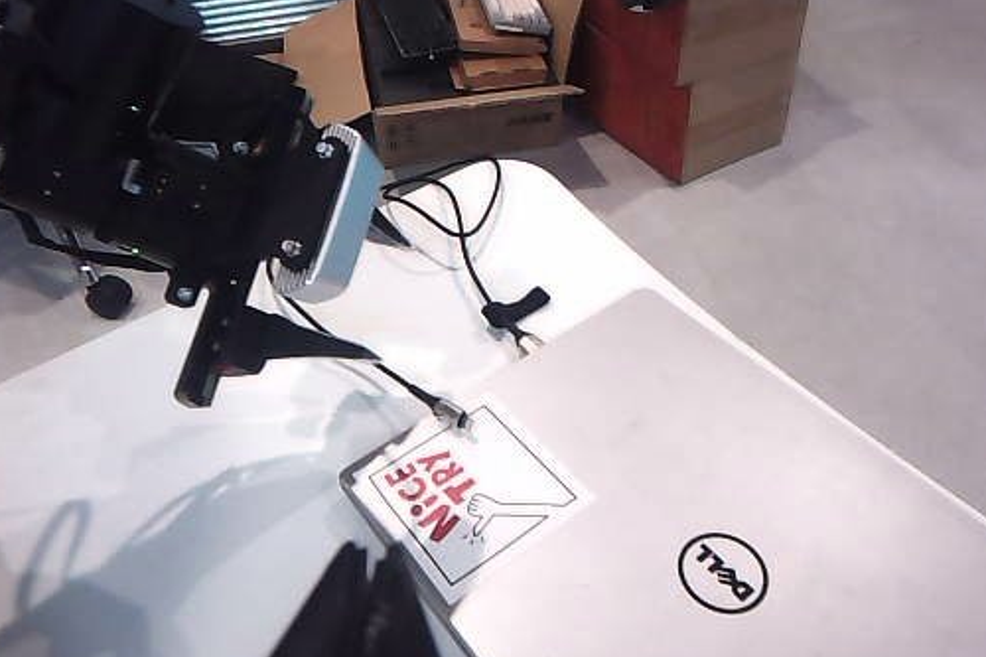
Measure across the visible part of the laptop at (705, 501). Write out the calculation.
Real span ≈ 29.5 cm
Opposite edges: (357, 501), (961, 501)
Apparent span = 961 - 357 = 604 px
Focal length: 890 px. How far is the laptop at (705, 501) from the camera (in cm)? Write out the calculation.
Distance = focal length * real span / apparent span = 890 * 29.5 / 604 = 43.5 cm
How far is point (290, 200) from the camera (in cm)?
37.5
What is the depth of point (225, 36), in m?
2.28
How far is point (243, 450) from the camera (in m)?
0.50
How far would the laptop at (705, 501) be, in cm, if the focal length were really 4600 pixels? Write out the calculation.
Distance = focal length * real span / apparent span = 4600 * 29.5 / 604 = 224.7 cm
